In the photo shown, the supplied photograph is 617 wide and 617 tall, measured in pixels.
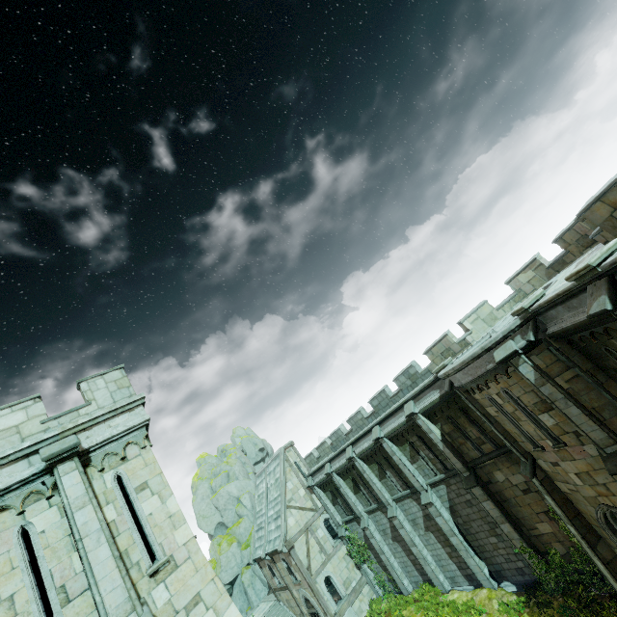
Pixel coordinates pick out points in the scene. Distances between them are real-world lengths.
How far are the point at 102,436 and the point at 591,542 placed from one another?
17.5 metres

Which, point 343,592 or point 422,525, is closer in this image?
point 422,525

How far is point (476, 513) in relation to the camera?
1695cm

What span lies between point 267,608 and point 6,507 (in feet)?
103

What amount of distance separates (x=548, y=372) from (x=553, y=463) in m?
3.99

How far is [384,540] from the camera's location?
22.9 meters

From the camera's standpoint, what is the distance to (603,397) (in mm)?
9859

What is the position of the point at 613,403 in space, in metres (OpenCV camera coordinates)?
(9.60, 2.99, 9.71)

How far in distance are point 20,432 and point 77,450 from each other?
1.48 metres

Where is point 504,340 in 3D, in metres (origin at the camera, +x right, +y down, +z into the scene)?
(7.07, 1.16, 11.12)

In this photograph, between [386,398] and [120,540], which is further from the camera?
[386,398]

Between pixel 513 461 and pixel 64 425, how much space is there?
723 inches

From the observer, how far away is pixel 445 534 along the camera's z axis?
59.3 ft

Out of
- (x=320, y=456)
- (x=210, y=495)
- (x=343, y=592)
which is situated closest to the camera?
(x=343, y=592)

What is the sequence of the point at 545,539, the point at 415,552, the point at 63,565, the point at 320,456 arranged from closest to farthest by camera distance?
the point at 63,565 < the point at 545,539 < the point at 415,552 < the point at 320,456

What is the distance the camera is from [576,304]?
28.2 ft

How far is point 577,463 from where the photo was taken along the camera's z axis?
10867mm

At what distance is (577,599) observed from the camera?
42.7 ft

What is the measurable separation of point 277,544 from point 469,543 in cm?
1495

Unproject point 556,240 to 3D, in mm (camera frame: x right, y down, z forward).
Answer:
(12976, -3553, 16125)

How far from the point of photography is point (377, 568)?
2402 centimetres

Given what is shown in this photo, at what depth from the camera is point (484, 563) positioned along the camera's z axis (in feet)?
56.2

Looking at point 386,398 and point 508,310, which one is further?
point 386,398
